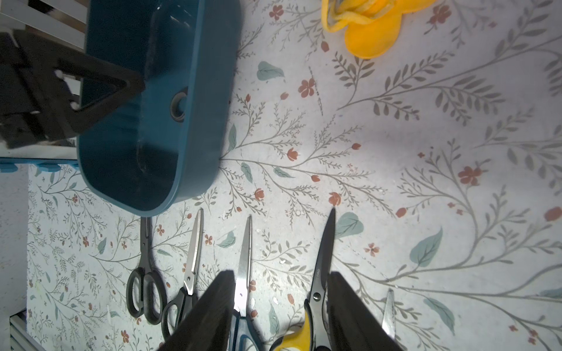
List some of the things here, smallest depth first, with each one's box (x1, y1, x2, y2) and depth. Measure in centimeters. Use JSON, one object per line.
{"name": "yellow object", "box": [321, 0, 435, 59], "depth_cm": 15.8}
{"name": "scissors", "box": [381, 289, 395, 341], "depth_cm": 16.5}
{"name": "scissors", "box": [270, 208, 335, 351], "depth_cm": 18.0}
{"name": "scissors", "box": [229, 216, 263, 351], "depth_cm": 21.1}
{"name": "scissors", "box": [161, 209, 203, 339], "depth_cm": 24.4}
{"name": "blue plastic bin", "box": [78, 0, 241, 216], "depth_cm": 26.3}
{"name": "scissors", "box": [126, 217, 166, 325], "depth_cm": 26.8}

